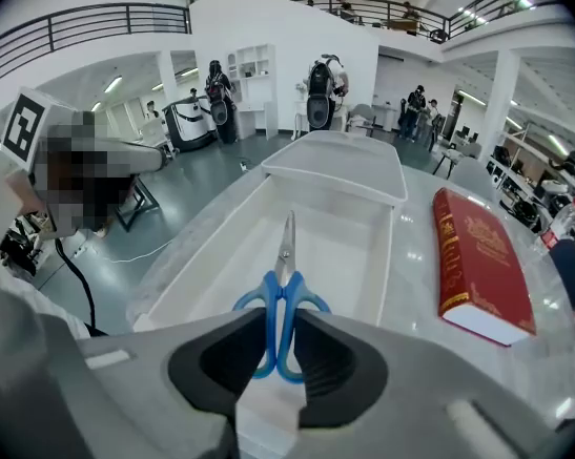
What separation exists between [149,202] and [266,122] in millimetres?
2493

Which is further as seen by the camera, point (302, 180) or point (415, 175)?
point (415, 175)

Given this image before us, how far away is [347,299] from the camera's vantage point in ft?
0.516

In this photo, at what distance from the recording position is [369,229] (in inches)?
8.34

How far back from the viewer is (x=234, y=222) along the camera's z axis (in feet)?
0.578

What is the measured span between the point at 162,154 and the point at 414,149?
15.966 feet

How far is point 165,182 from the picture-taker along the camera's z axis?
2.008m

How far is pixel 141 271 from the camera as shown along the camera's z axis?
992 mm

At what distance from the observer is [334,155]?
239 millimetres

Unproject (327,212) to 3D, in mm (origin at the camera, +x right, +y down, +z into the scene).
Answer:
(60, -25, 234)

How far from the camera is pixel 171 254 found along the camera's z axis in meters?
0.212

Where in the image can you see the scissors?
(281, 288)

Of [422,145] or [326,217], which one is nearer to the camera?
[326,217]

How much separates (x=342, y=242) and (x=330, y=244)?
0.016 metres

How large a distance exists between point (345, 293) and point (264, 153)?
8.784 ft

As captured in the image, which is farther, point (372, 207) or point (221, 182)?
point (221, 182)

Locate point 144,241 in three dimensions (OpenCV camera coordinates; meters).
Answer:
(-1.374, 0.108, 1.213)

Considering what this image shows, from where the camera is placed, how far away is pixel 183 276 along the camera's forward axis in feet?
0.412
